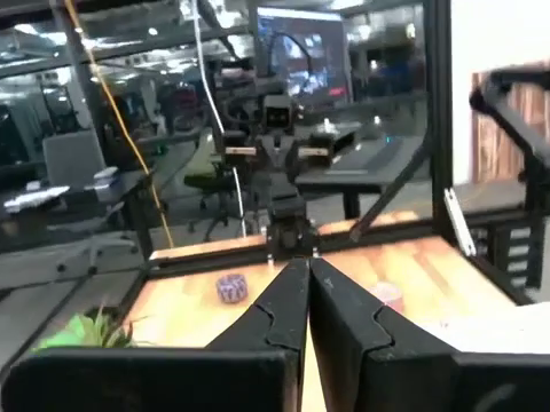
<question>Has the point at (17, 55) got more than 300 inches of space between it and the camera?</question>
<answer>no</answer>
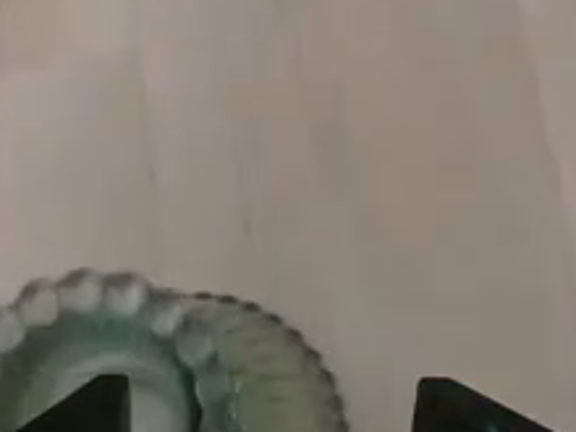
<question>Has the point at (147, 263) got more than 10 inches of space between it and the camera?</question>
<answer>no</answer>
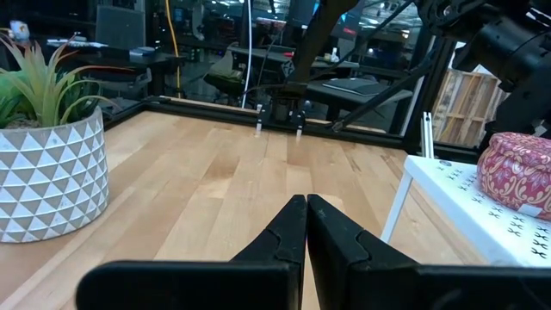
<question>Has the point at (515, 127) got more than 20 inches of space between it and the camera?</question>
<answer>no</answer>
